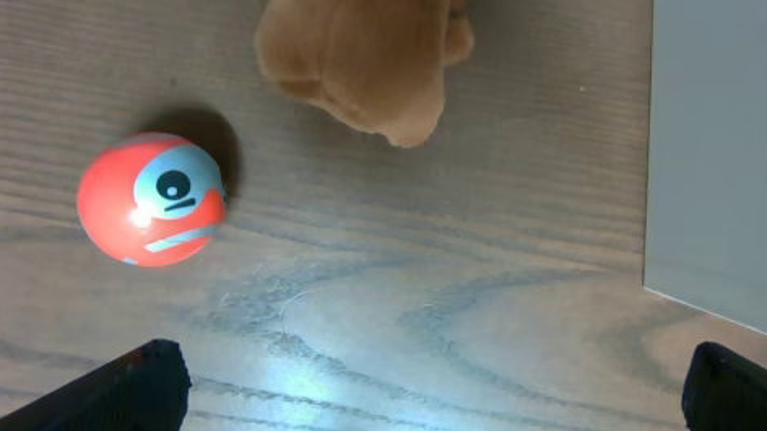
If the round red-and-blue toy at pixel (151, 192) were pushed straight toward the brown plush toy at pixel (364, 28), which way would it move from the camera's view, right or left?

Right

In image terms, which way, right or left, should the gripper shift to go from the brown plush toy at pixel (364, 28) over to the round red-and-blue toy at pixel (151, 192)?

Left

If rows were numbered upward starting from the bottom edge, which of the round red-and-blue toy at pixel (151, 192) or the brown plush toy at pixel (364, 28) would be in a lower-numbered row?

The round red-and-blue toy

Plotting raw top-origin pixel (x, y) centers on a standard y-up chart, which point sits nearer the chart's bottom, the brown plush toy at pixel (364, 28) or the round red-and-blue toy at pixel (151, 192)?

The brown plush toy

